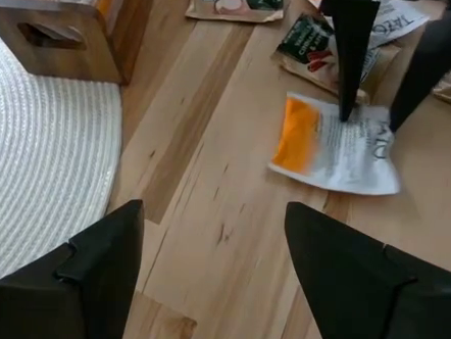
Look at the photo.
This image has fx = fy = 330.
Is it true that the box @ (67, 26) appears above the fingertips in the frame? yes
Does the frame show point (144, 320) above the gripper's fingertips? no
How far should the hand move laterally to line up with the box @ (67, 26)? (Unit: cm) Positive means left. +8.5
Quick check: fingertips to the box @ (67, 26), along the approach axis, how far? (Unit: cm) 11.8
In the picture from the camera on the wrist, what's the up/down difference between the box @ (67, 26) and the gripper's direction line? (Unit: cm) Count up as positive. +6.4
